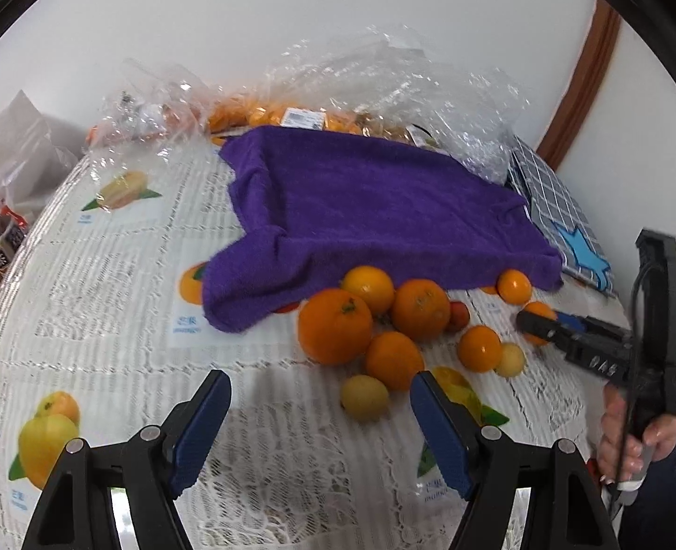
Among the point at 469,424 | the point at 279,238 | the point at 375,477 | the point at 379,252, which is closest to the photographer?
the point at 469,424

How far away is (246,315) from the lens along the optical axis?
16.1 centimetres

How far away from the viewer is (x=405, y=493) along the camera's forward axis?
0.377 ft

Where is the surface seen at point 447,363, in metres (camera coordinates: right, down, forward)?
(0.077, 0.060, 0.182)

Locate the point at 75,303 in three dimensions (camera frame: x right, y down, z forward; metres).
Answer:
(-0.181, 0.015, 0.137)

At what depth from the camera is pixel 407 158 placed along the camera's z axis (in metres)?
0.360

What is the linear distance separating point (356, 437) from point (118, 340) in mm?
151

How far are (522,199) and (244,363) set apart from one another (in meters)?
0.383

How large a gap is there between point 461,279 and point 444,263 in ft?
0.101

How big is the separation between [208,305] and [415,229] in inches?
7.92

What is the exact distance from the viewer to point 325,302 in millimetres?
151

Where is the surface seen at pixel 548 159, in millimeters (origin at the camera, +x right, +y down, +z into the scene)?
(568, -322, 576)

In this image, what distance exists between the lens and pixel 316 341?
14.5 centimetres

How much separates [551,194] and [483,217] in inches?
10.31

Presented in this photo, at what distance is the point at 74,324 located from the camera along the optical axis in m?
0.127

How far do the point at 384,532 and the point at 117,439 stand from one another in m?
0.147

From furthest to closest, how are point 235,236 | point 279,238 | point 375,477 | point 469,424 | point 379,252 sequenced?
point 235,236, point 379,252, point 279,238, point 375,477, point 469,424

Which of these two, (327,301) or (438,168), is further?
(438,168)

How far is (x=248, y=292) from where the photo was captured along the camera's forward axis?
15.8 centimetres

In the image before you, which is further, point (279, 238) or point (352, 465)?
point (279, 238)

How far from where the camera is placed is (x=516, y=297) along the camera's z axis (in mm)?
229

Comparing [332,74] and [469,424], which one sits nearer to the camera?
[469,424]

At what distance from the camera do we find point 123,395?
11.4cm
